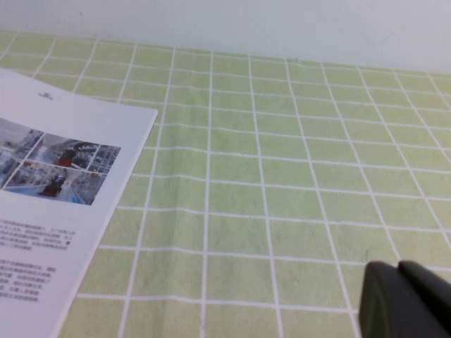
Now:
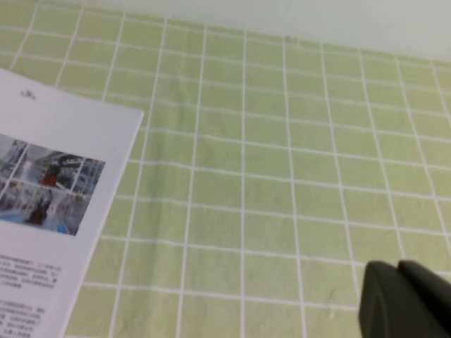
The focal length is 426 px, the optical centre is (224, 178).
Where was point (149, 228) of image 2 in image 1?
[167, 199]
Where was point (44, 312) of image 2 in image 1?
[55, 271]
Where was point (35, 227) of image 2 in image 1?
[49, 199]
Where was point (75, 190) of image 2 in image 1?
[90, 169]
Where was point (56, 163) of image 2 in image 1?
[72, 148]
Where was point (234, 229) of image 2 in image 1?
[255, 200]
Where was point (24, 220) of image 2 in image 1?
[37, 193]
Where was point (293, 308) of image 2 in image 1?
[328, 265]
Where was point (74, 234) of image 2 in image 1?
[89, 204]
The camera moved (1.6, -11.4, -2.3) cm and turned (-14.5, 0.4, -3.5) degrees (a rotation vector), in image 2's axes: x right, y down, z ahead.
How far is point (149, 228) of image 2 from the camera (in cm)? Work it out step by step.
Same point in image 1: (167, 199)
Lens distortion: small
Without the rotation = (167, 199) rotated by (14.5, -0.4, 3.5) degrees = (165, 86)
Parallax in y = 86 − 228 = -142 px
Pixels from centre = 86 − 178 = -92 px
Depth = (focal length × move down − pixels from centre × move ahead) / parallax = (426 × (-11.4) − (-92) × (-2.3)) / (-142) = (-4856.4 − 211.6) / (-142) = -5068 / (-142) = 35.7 cm
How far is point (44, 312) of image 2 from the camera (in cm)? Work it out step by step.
Same point in image 1: (55, 271)
Lens distortion: small
Without the rotation = (55, 271) rotated by (14.5, -0.4, 3.5) degrees = (53, 152)
Parallax in y = 152 − 312 = -160 px
Pixels from centre = 152 − 178 = -26 px
Depth = (focal length × move down − pixels from centre × move ahead) / parallax = (426 × (-11.4) − (-26) × (-2.3)) / (-160) = (-4856.4 − 59.8) / (-160) = -4916.2 / (-160) = 30.7 cm
